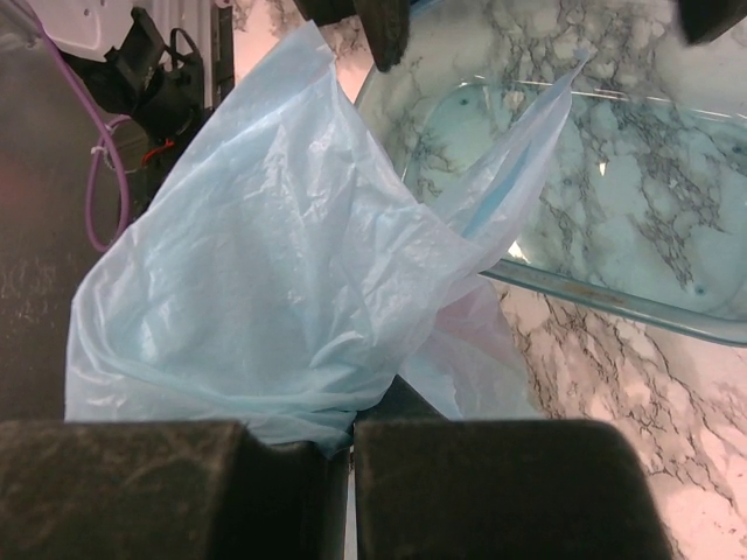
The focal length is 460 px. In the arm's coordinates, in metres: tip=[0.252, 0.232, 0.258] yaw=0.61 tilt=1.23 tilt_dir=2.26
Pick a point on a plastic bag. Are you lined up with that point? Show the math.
Plastic bag: at (281, 277)
Going straight down, the gripper lands at: (357, 343)
Offset right in the picture ~ 0.000 m
Offset up in the picture ~ 0.003 m
Picture right, in the arm's axes = (cos(yaw), sin(yaw)) = (cos(0.61), sin(0.61)) = (0.820, 0.573)
Picture up, in the arm's axes = (-sin(yaw), cos(yaw)) = (-0.573, 0.820)
Move = offset right * picture right + offset up * picture up = 0.000 * (0.820, 0.573) + 0.003 * (-0.573, 0.820) = (-0.002, 0.002) m
Goal = tip + move = (0.252, 0.232) + (-0.002, 0.002) = (0.250, 0.234) m
Length of the move = sqrt((-0.002)**2 + 0.002**2) = 0.003 m
Lined up (within 0.02 m)? 0.003 < 0.02, so yes
